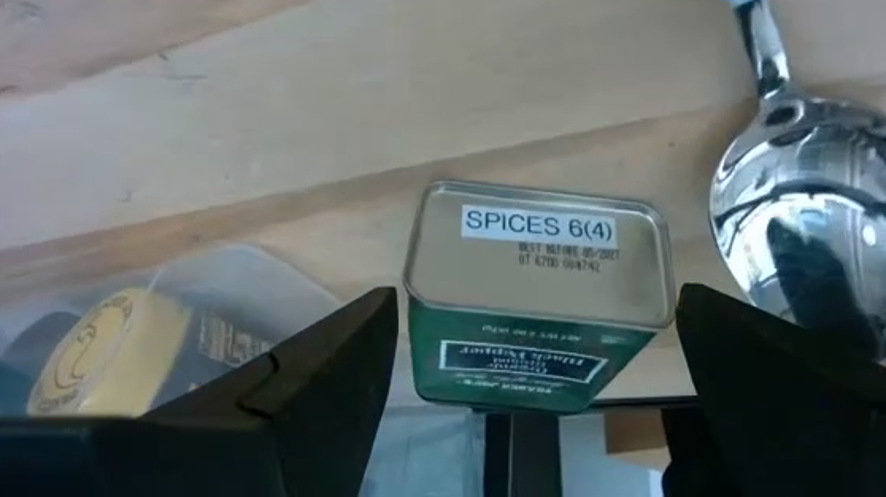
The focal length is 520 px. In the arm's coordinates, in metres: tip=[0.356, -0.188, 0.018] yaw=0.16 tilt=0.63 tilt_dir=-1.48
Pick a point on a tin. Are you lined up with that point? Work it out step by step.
Tin: at (539, 294)
Going straight down, the gripper lands at: (539, 291)
Error right in the image: about 0.000 m
Error up in the image: about 0.000 m
Image right, in the arm's axes = (cos(yaw), sin(yaw)) = (cos(0.16), sin(0.16)) = (0.987, 0.159)
Image up, in the arm's axes = (-sin(yaw), cos(yaw)) = (-0.159, 0.987)
Move = error right * image right + error up * image up = 0.000 * (0.987, 0.159) + 0.000 * (-0.159, 0.987) = (0.000, 0.000) m
Target = tip + move = (0.356, -0.188) + (0.000, 0.000) = (0.356, -0.188) m
Length of the move = sqrt(0.000^2 + 0.000^2) = 0.000 m
Lined up (within 0.02 m)? 0.000 < 0.02, so yes
